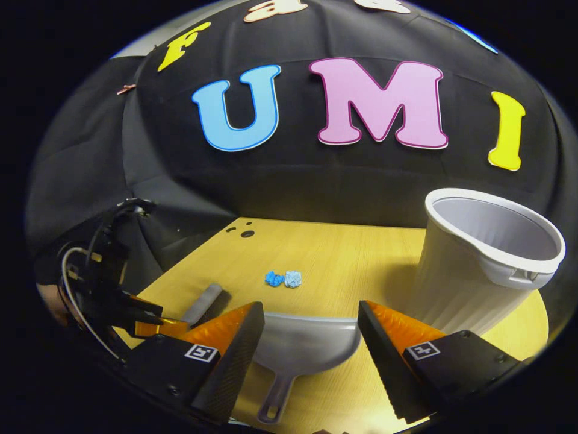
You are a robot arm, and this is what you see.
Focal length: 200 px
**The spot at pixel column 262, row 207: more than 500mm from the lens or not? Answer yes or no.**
Yes

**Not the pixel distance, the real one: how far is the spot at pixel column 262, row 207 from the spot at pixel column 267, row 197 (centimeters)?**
5.4

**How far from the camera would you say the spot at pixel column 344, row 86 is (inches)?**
14.9

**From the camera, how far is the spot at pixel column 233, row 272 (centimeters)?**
49.1

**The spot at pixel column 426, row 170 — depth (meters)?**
0.432

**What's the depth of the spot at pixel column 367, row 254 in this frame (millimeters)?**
489

